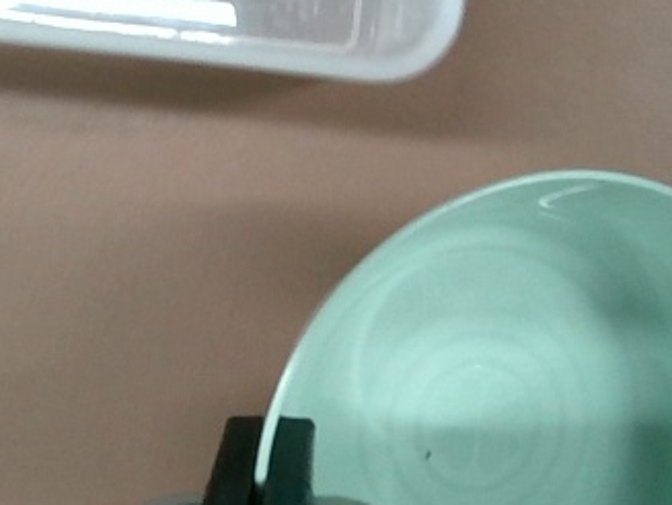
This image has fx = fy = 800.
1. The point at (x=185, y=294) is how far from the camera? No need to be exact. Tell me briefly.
Maybe 252 mm.
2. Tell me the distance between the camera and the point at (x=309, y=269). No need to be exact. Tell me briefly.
The point at (x=309, y=269) sits about 252 mm away.
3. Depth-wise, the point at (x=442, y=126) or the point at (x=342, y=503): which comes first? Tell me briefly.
I'd say the point at (x=342, y=503).
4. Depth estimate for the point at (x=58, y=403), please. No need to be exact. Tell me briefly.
Estimated at 256 mm.
